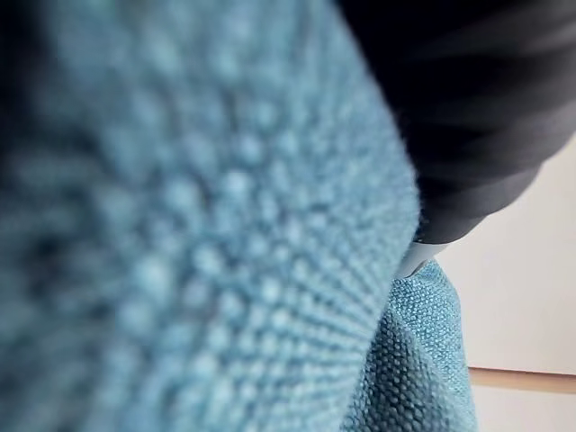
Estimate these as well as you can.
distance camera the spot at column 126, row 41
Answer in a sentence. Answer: The camera is separated from the spot at column 126, row 41 by 0.047 metres.
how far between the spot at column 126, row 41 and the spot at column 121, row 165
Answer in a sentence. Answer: A straight line from the spot at column 126, row 41 to the spot at column 121, row 165 would be 0.022 metres long.
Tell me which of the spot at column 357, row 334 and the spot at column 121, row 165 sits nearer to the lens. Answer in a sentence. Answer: Between the spot at column 357, row 334 and the spot at column 121, row 165, the lens is nearest to the spot at column 121, row 165.
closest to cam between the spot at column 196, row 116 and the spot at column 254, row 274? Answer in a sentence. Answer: The spot at column 196, row 116 and the spot at column 254, row 274 differ in depth, and the closer of them is the spot at column 196, row 116.
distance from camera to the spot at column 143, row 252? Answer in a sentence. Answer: Relative to the camera, the spot at column 143, row 252 sits at a depth of 0.051 metres.
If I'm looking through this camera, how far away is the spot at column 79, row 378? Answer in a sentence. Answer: Seen from the camera, the spot at column 79, row 378 lies at a depth of 0.050 metres.
